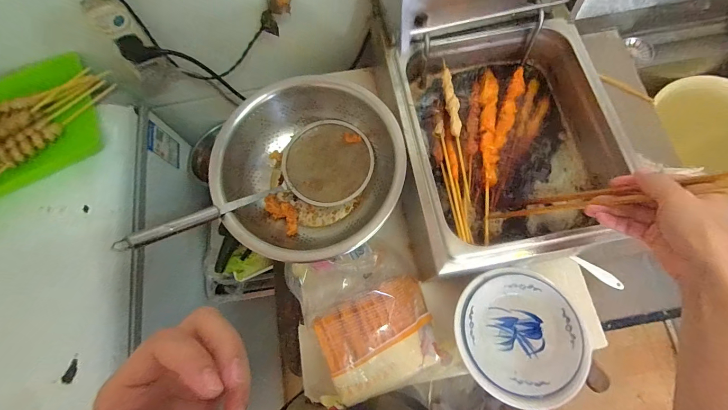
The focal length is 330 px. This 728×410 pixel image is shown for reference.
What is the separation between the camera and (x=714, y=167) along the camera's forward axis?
842mm

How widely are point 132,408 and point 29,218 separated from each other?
0.60 metres

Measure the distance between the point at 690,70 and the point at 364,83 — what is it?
2.621 ft

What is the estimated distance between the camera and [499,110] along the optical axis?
1.707 feet

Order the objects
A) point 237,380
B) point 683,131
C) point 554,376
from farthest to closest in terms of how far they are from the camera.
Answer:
point 683,131 → point 554,376 → point 237,380

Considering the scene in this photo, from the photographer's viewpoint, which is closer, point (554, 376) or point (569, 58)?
point (554, 376)

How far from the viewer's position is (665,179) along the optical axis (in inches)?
11.93

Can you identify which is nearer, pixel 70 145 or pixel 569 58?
pixel 569 58

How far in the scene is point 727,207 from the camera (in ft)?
0.90

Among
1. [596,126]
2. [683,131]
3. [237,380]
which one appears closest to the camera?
[237,380]

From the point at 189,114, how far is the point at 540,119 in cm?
74.3

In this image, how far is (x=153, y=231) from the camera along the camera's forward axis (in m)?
0.39

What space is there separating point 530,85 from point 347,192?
0.34m

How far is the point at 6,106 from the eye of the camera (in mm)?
576

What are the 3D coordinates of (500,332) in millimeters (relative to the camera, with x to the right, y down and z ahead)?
(182, 170, 443)

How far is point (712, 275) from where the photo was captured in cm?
25.8

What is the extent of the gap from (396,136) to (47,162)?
2.027ft

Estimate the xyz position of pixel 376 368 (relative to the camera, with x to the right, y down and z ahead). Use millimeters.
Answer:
(17, 217, 441)

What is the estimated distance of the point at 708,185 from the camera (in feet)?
0.93

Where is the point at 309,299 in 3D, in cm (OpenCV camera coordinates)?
(-8.0, 13.8, 48.5)

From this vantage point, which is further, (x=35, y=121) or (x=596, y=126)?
(x=35, y=121)

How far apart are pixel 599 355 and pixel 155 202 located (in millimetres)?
1369

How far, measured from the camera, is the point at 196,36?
58.3 cm
